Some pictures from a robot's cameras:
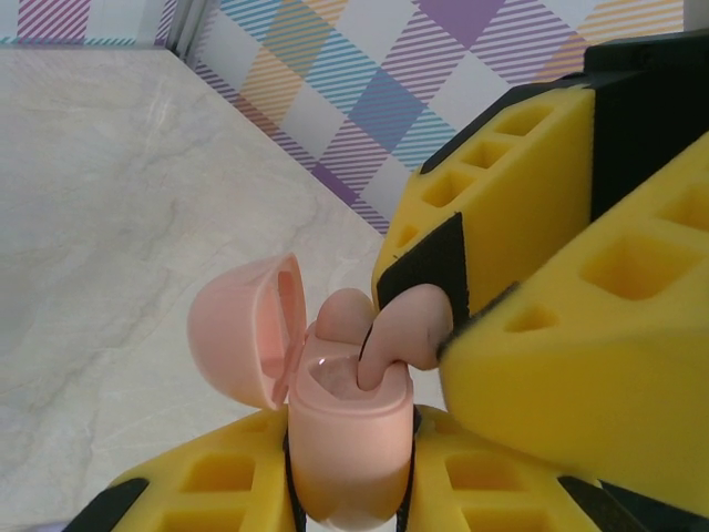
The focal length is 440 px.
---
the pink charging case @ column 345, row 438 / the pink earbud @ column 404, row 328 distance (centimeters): 2.0
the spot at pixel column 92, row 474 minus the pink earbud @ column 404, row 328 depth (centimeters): 18.4
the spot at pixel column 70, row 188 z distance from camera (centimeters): 38.4
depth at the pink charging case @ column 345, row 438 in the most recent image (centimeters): 6.1
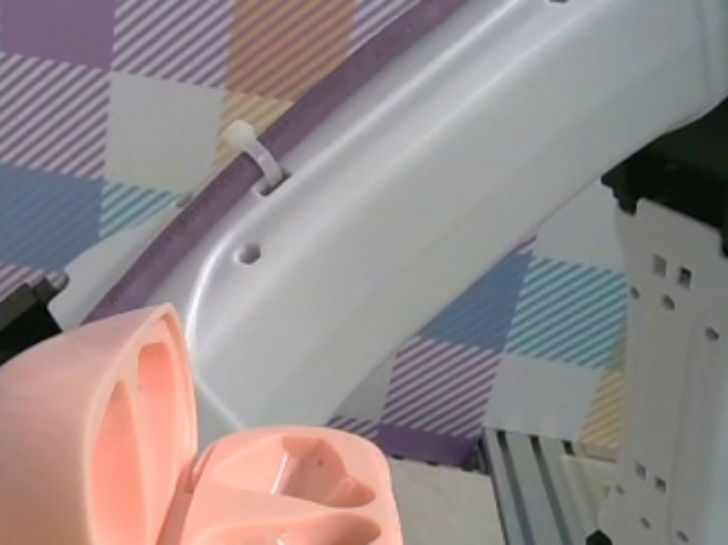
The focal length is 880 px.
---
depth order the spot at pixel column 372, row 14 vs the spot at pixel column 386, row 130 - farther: spot at pixel column 372, row 14
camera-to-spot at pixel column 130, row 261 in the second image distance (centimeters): 20.1
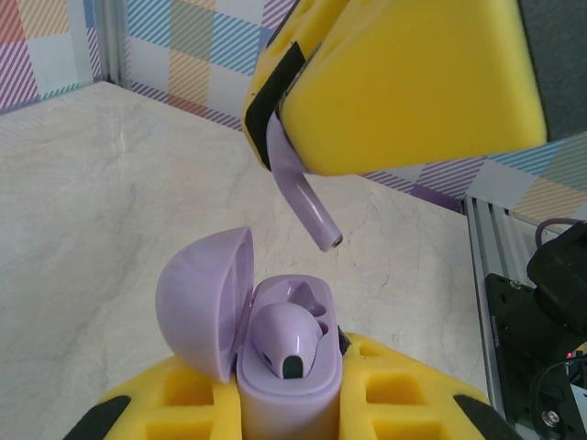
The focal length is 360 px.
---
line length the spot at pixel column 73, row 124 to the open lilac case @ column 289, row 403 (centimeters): 61.2
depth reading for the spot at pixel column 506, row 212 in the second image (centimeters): 21.6
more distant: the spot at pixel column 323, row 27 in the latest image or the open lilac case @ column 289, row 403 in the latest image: spot at pixel column 323, row 27 in the latest image
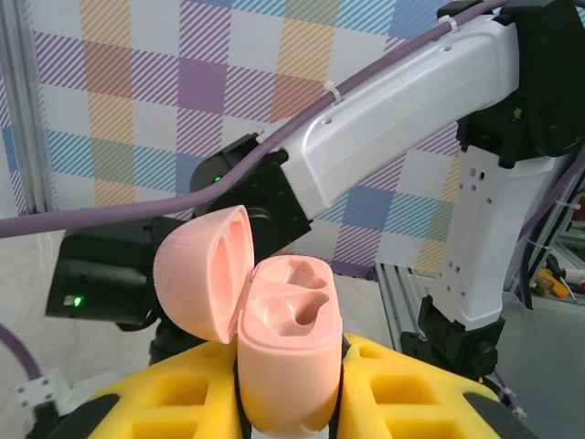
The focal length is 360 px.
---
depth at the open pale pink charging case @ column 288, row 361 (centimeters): 6.0
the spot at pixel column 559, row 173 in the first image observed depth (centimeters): 9.2
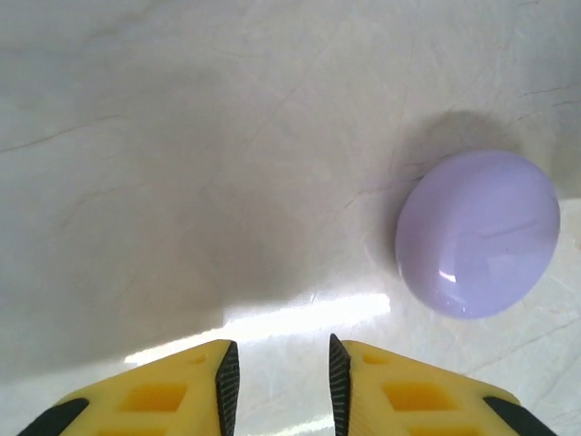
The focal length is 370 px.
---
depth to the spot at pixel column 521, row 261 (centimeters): 10.3
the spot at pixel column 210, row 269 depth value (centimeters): 9.8
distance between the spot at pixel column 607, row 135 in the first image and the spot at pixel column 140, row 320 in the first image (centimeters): 33.6
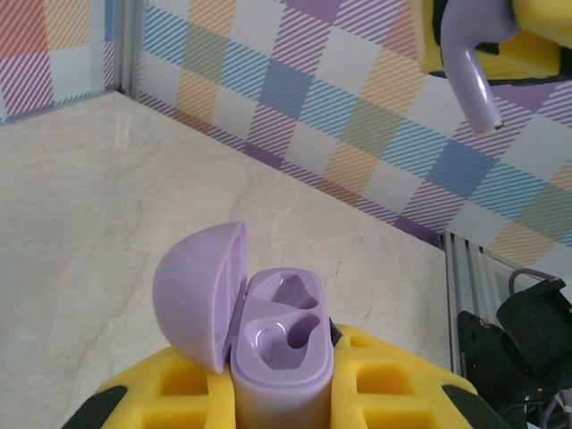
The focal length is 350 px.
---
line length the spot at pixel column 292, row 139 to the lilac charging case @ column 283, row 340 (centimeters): 65.6
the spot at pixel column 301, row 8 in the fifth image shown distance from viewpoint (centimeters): 8.8
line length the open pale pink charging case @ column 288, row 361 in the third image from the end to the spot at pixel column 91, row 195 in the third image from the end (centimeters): 82.8
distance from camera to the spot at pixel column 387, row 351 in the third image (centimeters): 7.7
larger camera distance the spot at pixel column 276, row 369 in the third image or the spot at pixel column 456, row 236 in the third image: spot at pixel column 456, row 236 in the third image
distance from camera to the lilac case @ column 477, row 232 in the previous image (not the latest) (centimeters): 9.7
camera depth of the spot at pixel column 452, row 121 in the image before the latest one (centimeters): 10.9
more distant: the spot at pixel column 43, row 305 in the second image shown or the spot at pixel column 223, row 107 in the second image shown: spot at pixel column 223, row 107 in the second image shown
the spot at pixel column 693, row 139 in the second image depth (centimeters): 28.2
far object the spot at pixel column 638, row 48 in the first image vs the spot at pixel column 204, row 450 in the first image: spot at pixel column 638, row 48 in the first image
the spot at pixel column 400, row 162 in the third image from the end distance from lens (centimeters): 68.0
